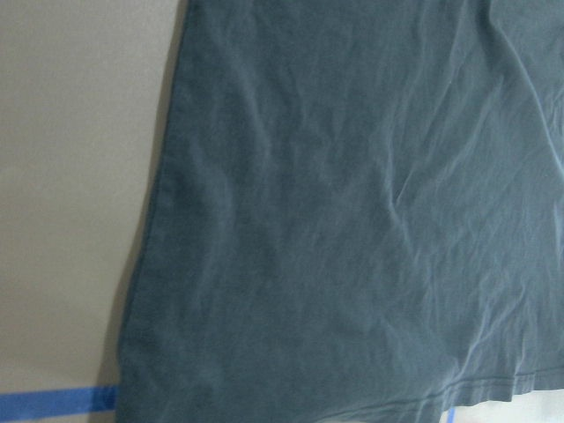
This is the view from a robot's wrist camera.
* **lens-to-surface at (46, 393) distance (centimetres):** 14.1
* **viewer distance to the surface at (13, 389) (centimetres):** 13.5
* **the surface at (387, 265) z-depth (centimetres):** 25.3
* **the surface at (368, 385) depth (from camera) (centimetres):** 24.4
